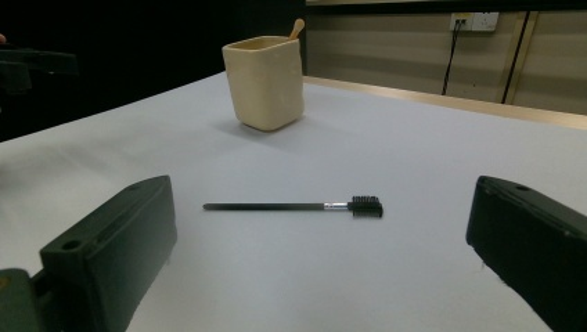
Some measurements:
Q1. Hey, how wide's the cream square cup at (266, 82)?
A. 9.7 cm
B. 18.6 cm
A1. A

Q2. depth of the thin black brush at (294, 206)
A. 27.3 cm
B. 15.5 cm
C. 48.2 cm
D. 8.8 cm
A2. A

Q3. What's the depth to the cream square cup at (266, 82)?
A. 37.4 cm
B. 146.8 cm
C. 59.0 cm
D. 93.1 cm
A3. A

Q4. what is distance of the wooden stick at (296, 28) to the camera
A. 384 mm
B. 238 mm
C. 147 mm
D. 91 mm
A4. A

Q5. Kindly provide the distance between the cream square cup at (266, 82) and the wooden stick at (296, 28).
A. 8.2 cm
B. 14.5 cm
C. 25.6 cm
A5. A

